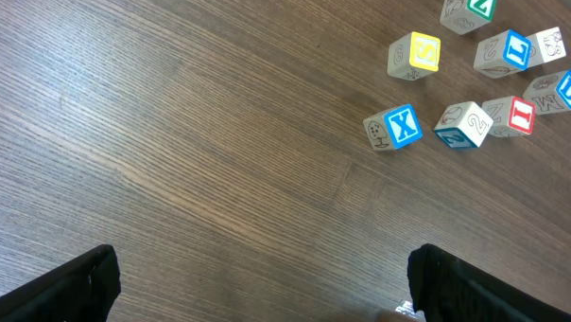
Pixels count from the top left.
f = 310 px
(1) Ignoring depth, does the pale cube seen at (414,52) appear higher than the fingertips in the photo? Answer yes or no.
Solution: yes
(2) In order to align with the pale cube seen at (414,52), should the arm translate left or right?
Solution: right
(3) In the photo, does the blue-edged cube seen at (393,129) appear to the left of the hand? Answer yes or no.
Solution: no
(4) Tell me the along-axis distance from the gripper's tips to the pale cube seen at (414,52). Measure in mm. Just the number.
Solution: 197
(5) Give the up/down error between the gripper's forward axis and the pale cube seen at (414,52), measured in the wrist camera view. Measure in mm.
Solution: up: 35
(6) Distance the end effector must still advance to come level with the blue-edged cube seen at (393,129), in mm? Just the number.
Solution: 159
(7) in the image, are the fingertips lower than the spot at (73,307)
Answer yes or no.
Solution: no
